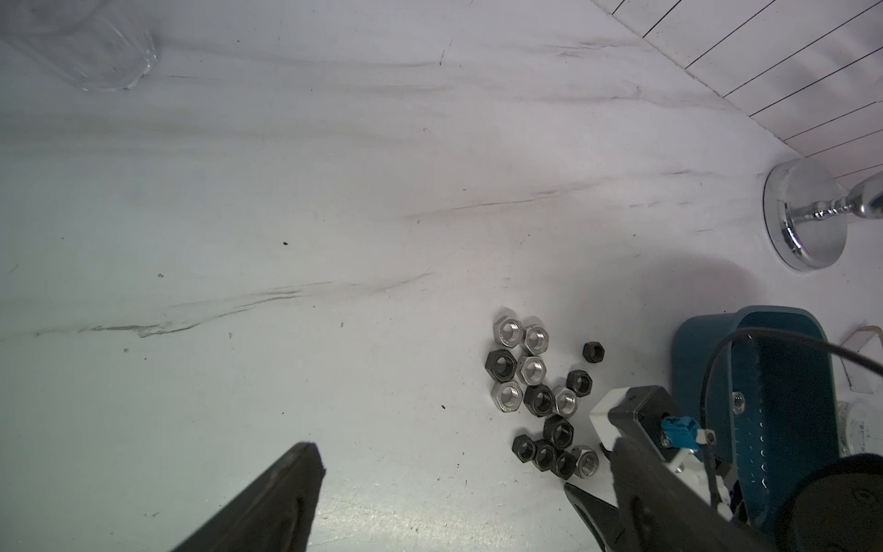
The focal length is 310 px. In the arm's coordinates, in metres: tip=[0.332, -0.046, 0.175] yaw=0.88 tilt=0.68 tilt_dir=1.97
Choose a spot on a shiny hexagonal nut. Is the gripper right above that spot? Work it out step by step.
Shiny hexagonal nut: at (507, 393)
Going straight down, the gripper lands at: (383, 370)
Error right in the image ~ 0.106 m
Error up in the image ~ -0.024 m
Image right, in the arm's axes = (cos(yaw), sin(yaw)) = (cos(0.88), sin(0.88)) = (0.637, 0.771)
Image up, in the arm's axes = (-sin(yaw), cos(yaw)) = (-0.771, 0.637)
Move = error right * image right + error up * image up = 0.106 * (0.637, 0.771) + (-0.024) * (-0.771, 0.637) = (0.086, 0.066) m
New position = tip + move = (0.332, -0.046) + (0.086, 0.066) = (0.418, 0.020) m
Distance to move = sqrt(0.086**2 + 0.066**2) = 0.108 m
Lined up (within 0.02 m)? 0.108 >= 0.02, so no
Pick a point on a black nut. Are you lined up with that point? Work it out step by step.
Black nut: at (501, 361)
Going straight down, the gripper lands at: (383, 370)
Error right in the image ~ 0.102 m
Error up in the image ~ 0.002 m
Image right, in the arm's axes = (cos(yaw), sin(yaw)) = (cos(0.88), sin(0.88)) = (0.637, 0.771)
Image up, in the arm's axes = (-sin(yaw), cos(yaw)) = (-0.771, 0.637)
Move = error right * image right + error up * image up = 0.102 * (0.637, 0.771) + 0.002 * (-0.771, 0.637) = (0.063, 0.080) m
New position = tip + move = (0.332, -0.046) + (0.063, 0.080) = (0.395, 0.034) m
Distance to move = sqrt(0.063**2 + 0.080**2) = 0.102 m
Lined up (within 0.02 m)? 0.102 >= 0.02, so no
